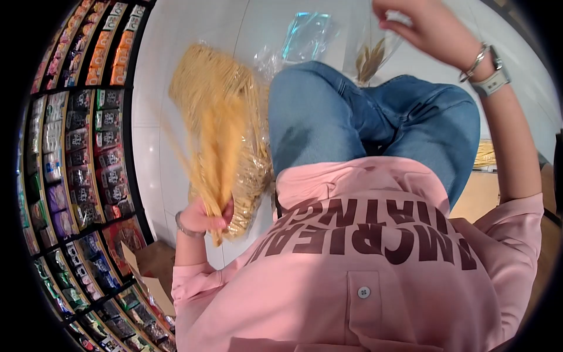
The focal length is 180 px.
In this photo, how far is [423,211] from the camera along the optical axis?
221 millimetres

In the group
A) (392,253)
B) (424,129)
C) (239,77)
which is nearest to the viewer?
(392,253)

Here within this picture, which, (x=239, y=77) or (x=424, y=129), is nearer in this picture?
(x=424, y=129)

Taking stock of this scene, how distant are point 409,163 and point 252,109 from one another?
50.0 cm

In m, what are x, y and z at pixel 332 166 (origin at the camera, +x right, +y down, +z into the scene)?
(0.079, -0.017, 0.363)

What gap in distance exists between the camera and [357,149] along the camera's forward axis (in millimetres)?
393

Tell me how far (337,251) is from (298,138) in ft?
0.86

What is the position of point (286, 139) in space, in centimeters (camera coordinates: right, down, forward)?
(-1.5, -7.6, 38.6)

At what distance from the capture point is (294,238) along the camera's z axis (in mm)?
194

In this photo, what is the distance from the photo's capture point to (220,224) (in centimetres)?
24.0

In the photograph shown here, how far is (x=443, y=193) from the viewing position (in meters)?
0.28

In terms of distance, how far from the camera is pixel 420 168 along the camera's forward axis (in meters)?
0.30

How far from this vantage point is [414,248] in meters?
0.13

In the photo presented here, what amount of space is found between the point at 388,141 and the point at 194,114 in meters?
0.71

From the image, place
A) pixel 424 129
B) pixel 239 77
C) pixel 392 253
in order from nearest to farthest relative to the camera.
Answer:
pixel 392 253 → pixel 424 129 → pixel 239 77

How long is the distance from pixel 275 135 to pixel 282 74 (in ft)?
0.48

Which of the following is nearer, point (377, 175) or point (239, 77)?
point (377, 175)

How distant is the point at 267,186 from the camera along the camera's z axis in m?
0.72

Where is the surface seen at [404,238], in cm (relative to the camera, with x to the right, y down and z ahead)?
(11.1, 6.4, 14.8)

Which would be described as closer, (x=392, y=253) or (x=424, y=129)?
(x=392, y=253)

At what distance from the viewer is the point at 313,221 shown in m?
0.24

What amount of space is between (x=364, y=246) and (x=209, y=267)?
0.31 meters

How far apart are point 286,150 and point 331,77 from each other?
0.648 feet
